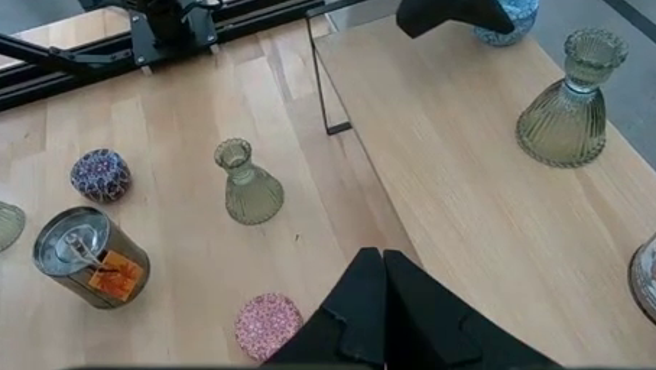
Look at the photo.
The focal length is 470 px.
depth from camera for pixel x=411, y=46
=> About 0.460 meters from the camera.
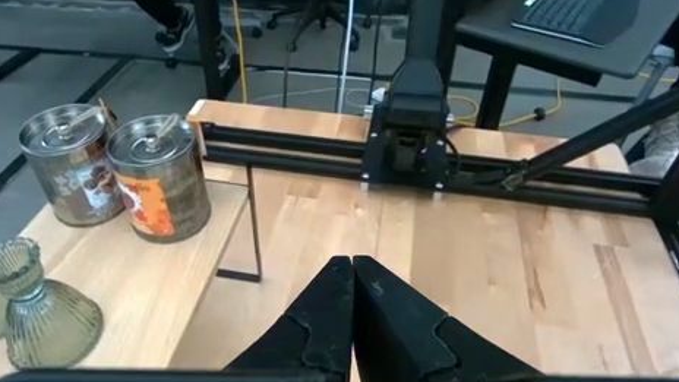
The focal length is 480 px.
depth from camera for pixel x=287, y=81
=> About 2.649 meters from the camera.
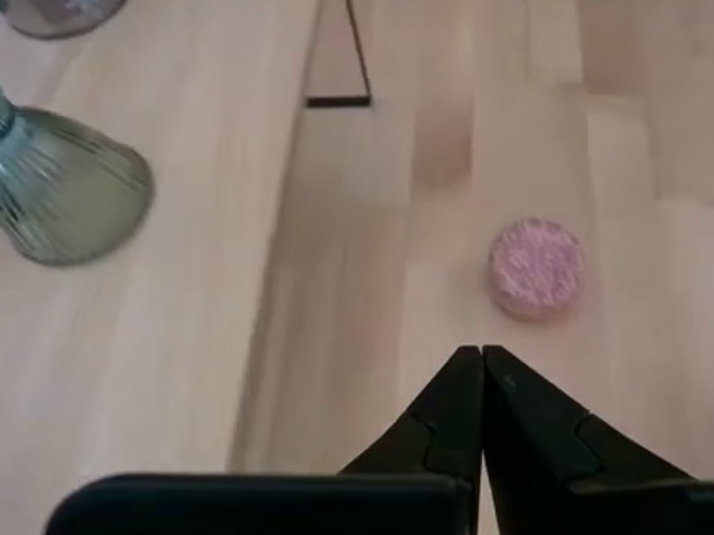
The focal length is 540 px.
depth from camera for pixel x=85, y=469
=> About 0.221 meters from the camera.
